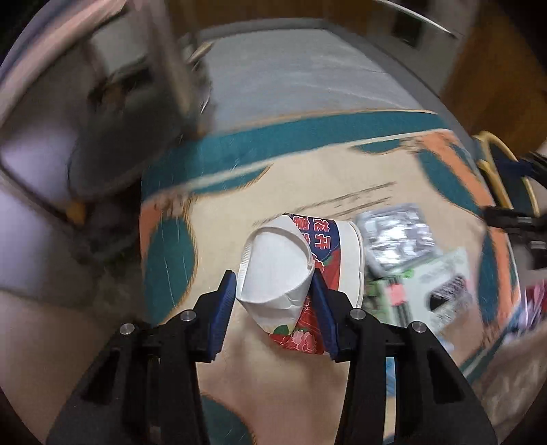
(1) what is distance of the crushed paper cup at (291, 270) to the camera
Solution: Roughly 110 millimeters from the viewpoint.
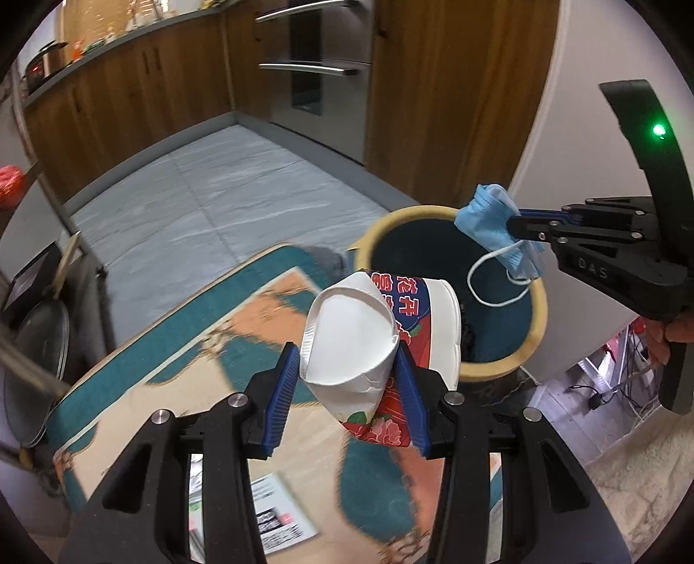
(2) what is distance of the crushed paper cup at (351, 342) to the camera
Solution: Roughly 111 millimeters from the viewpoint.
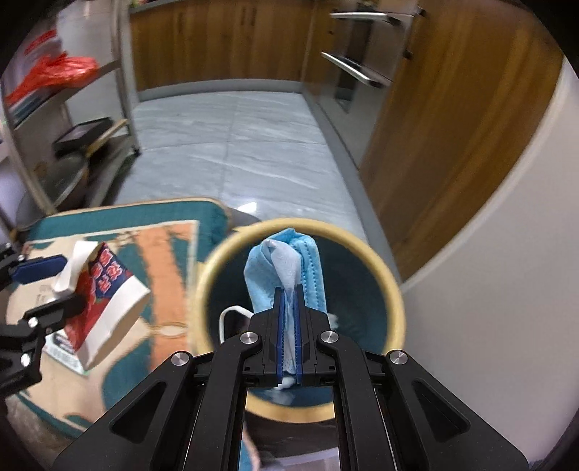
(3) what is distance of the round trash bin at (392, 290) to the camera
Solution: Roughly 267 millimeters from the viewpoint.
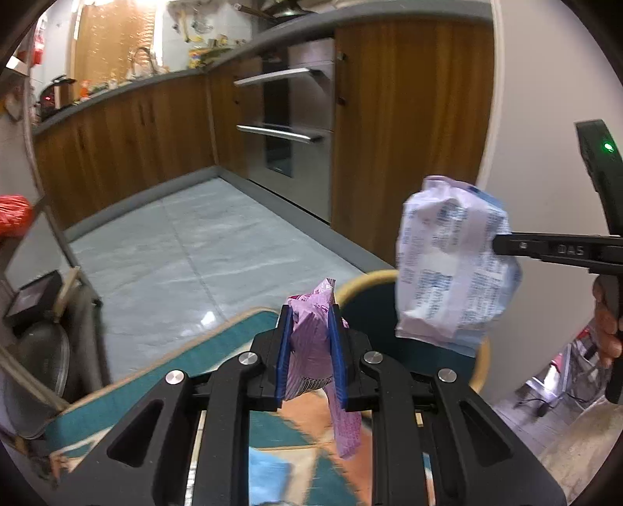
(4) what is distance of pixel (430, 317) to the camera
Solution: Roughly 204 millimeters from the viewpoint.
